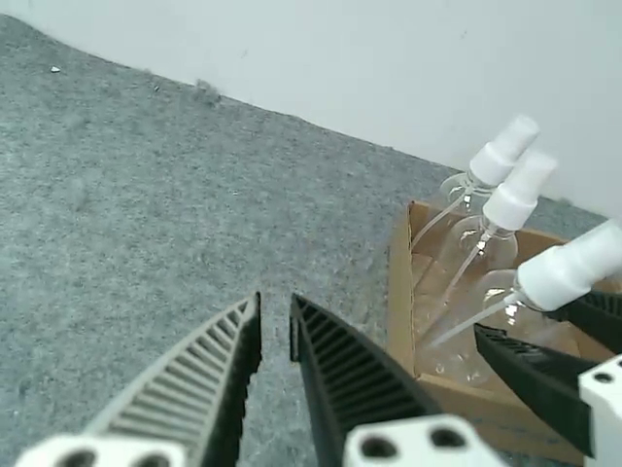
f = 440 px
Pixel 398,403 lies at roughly 3.3 inches from the camera.
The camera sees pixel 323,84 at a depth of 21.8 inches.
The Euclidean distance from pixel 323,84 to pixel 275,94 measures 2.6 inches.
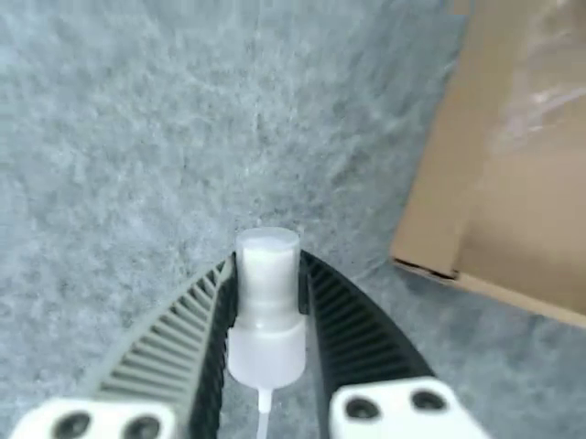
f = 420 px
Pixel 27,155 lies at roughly 6.1 inches from the camera.
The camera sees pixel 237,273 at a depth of 5.1 inches.
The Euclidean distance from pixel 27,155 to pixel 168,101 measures 2.2 inches.
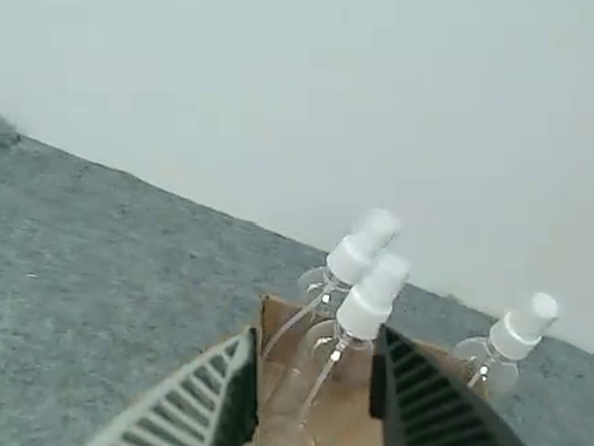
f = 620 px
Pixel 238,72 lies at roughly 22.5 inches from the camera.
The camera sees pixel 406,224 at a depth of 25.7 inches.
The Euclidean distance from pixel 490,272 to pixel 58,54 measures 18.9 inches.
